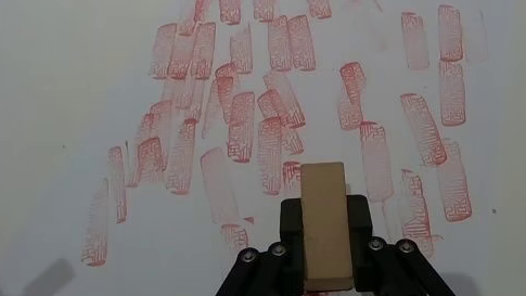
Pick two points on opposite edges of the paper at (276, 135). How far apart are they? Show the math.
True size: about 19.1 cm
Opposite edges: (97, 116), (494, 160)
Size in the image = sqrt((494 - 97)^2 + (160 - 116)^2) = 399 px
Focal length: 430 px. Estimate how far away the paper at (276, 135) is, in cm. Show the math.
Depth = focal length * true size / size in the image = 430 * 19.1 / 399 = 20.6 cm
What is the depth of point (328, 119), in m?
0.204
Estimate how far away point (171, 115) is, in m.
0.212
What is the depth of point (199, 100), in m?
0.214
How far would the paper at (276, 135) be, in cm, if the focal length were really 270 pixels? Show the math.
Depth = focal length * true size / size in the image = 270 * 19.1 / 399 = 12.9 cm
